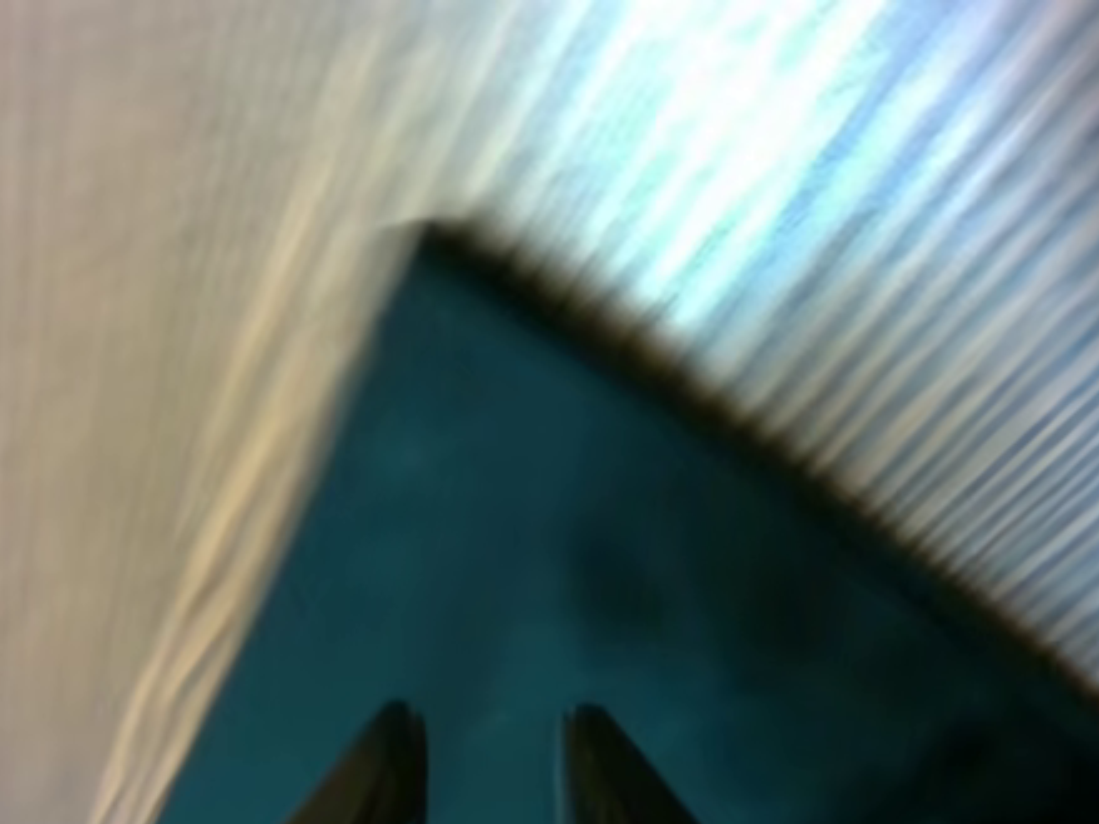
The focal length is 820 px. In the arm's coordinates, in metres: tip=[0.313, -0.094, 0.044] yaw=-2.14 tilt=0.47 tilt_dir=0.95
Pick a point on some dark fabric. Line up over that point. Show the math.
Dark fabric: at (559, 552)
Spot straight below the gripper: (630, 541)
Offset right in the picture ≈ -0.012 m
Offset up in the picture ≈ -0.005 m
Picture right, in the arm's axes = (cos(yaw), sin(yaw)) = (cos(-2.14), sin(-2.14)) = (-0.539, -0.842)
Picture up, in the arm's axes = (-sin(yaw), cos(yaw)) = (0.842, -0.539)
Move = offset right · picture right + offset up · picture up = -0.012 · (-0.539, -0.842) + (-0.005) · (0.842, -0.539) = (0.002, 0.013) m
Goal = tip + move = (0.313, -0.094) + (0.002, 0.013) = (0.315, -0.081) m
Length of the move = √(0.002² + 0.013²) = 0.013 m
Lined up already (within 0.02 m)? 0.013 < 0.02, so yes
